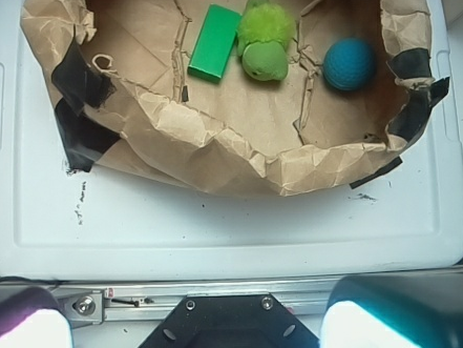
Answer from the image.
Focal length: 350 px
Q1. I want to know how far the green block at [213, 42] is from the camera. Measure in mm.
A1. 291 millimeters.

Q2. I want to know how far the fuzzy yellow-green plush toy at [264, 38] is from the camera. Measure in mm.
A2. 273 millimeters.

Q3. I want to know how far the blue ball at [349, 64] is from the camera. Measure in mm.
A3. 265 millimeters.

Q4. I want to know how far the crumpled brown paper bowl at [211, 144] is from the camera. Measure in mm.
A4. 189 millimeters.

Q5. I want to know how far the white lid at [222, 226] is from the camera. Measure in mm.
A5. 290 millimeters.

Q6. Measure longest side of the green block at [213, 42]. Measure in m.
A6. 0.065 meters.

